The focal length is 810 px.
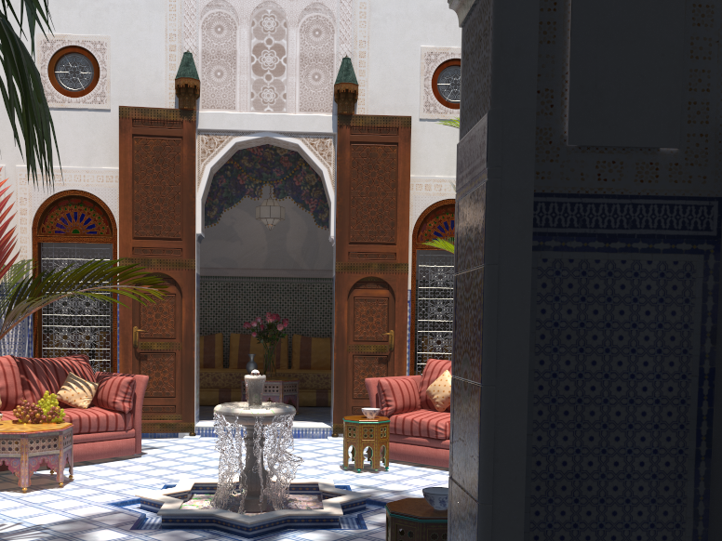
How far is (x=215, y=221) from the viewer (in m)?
6.68

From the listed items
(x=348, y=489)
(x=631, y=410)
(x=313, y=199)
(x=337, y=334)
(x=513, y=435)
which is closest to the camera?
(x=513, y=435)

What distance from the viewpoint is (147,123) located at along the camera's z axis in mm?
6316

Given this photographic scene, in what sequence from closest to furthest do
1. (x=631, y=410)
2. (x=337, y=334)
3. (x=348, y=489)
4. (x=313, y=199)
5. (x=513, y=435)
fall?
(x=513, y=435), (x=631, y=410), (x=348, y=489), (x=337, y=334), (x=313, y=199)

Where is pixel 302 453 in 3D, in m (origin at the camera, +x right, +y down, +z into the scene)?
(-0.40, 1.27, 5.56)

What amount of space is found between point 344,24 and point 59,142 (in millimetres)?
2377

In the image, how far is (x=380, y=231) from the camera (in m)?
6.46

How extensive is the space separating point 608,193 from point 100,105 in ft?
17.3

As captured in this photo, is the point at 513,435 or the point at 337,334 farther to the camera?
the point at 337,334

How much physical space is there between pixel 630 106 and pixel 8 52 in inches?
55.5

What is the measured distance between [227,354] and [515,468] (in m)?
7.29

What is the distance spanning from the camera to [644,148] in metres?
1.91

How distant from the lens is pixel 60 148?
250 inches

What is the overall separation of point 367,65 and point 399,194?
1031 millimetres

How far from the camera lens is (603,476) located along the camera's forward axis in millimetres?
1849

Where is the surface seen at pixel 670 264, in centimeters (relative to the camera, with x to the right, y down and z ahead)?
(70, -1, 190)

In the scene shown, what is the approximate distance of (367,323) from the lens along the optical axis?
6408 millimetres

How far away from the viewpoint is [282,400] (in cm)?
712

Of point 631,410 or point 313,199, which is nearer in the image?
point 631,410

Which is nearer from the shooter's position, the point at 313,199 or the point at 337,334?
the point at 337,334

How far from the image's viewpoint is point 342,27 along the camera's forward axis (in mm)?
6597

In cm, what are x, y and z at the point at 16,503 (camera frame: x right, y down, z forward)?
(-170, 114, 386)

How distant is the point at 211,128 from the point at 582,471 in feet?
16.8
